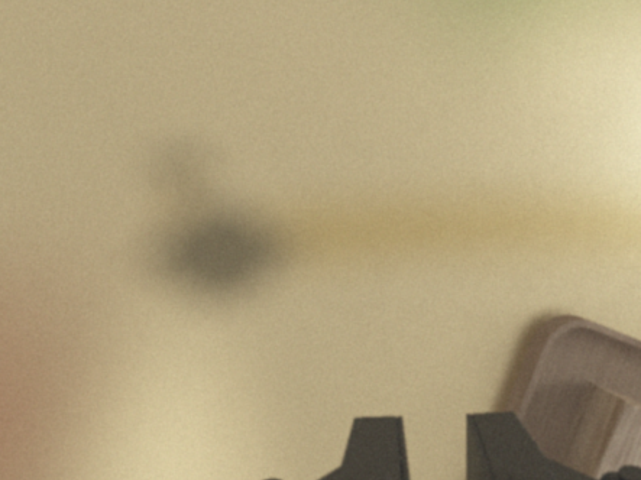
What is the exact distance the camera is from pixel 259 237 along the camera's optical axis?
0.946 ft

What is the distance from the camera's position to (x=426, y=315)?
307 millimetres

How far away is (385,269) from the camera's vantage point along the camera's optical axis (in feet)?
0.988

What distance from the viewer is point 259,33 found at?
0.916 feet

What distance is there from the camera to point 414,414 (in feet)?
1.022

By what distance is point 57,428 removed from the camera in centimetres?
28.1

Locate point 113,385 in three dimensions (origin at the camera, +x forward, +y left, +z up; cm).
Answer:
(28.3, 8.6, -6.1)

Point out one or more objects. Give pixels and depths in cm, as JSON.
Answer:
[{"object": "block", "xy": [621, 435], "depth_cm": 29.6}]

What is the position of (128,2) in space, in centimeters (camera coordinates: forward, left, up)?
(26.8, 7.7, 9.6)

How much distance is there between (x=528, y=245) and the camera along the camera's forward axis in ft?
1.031

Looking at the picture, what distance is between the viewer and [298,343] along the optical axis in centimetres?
29.7
